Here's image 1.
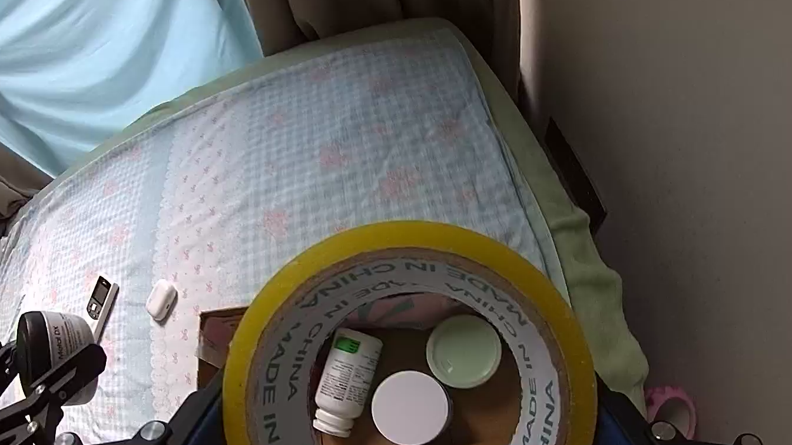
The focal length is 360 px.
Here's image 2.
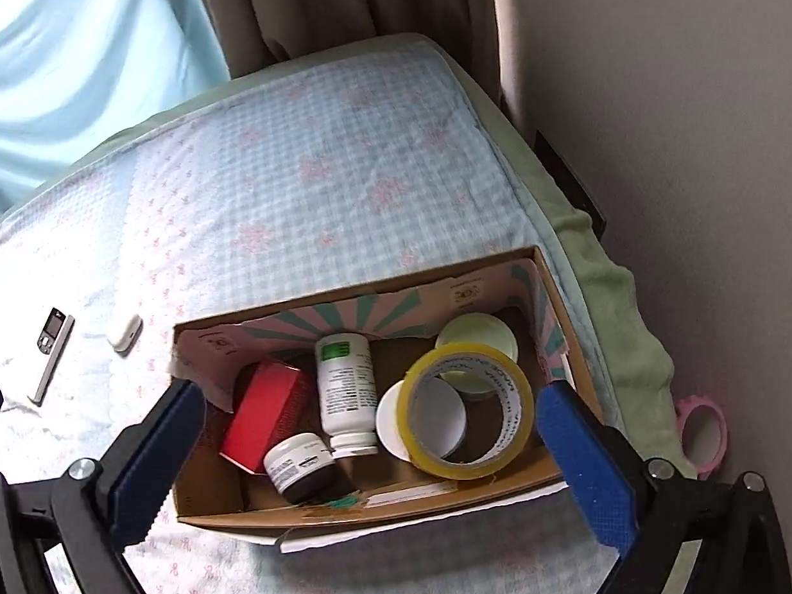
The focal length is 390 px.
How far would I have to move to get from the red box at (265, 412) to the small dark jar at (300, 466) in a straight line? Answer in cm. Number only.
6
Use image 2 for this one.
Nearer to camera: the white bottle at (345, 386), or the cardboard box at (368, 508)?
cardboard box
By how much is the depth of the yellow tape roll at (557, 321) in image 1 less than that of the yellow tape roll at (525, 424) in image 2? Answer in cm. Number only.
15
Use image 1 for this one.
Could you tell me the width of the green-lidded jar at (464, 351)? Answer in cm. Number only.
7
